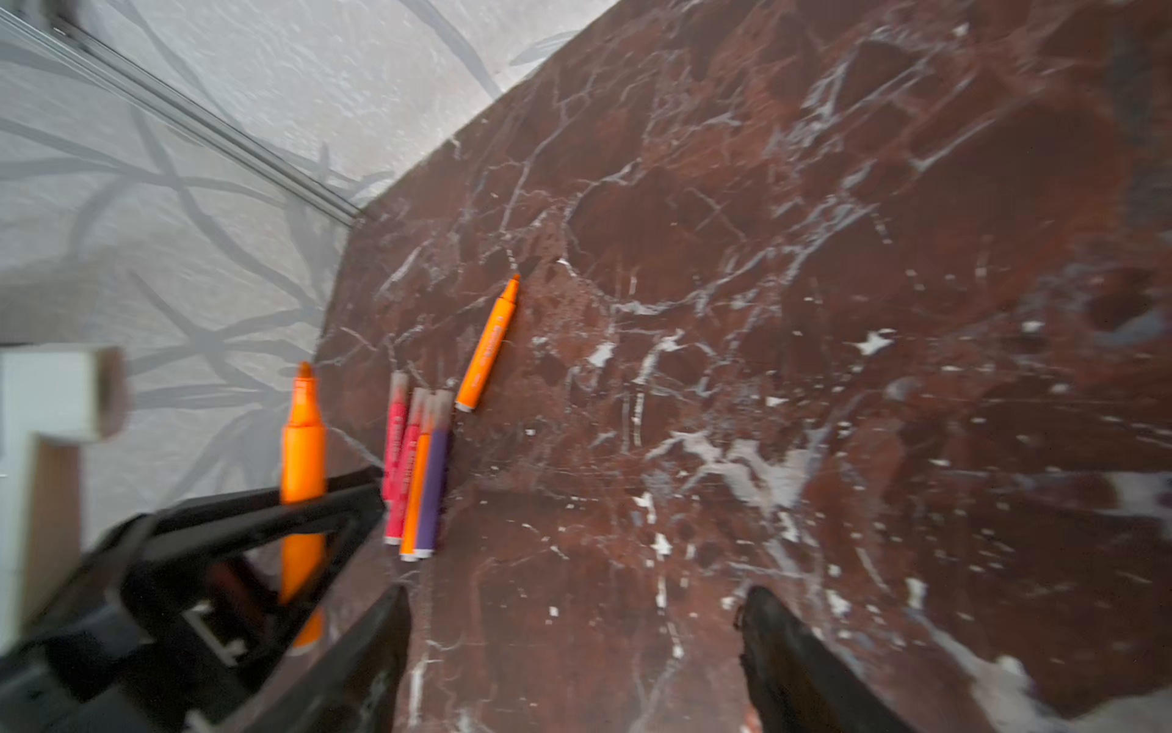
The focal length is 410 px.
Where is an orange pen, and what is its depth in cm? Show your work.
Position in the image: (506, 303)
Edges: (462, 410), (517, 275)
Apparent size = sqrt((517 - 462)^2 + (410 - 275)^2) = 146 px
Real size ≈ 12.2 cm
Distance = focal length * real size / apparent size = 410 * 12.2 / 146 = 34.3 cm
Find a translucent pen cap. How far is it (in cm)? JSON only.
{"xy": [421, 393], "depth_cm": 40.4}
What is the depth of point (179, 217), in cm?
59.5
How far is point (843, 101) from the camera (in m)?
0.242
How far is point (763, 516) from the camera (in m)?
0.202
